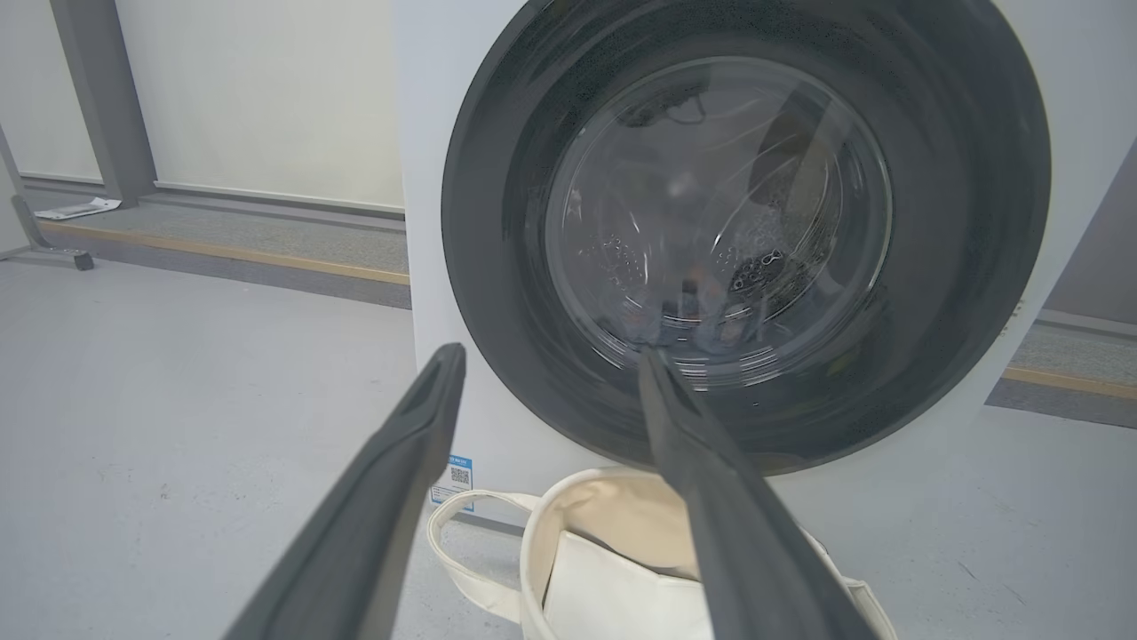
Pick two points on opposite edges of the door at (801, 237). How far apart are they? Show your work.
Physical span ~ 48.9 cm
Edge pixels: (442, 237), (1042, 237)
Apparent span = 1042 - 442 = 600 px
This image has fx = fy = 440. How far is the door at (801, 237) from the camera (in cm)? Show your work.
Distance from the camera = focal length * physical span / apparent span = 440 * 48.9 / 600 = 35.9 cm
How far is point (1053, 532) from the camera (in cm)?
68.9
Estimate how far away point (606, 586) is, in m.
0.488
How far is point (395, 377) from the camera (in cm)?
100.5
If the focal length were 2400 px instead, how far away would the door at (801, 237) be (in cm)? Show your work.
Distance from the camera = focal length * physical span / apparent span = 2400 * 48.9 / 600 = 195.6 cm
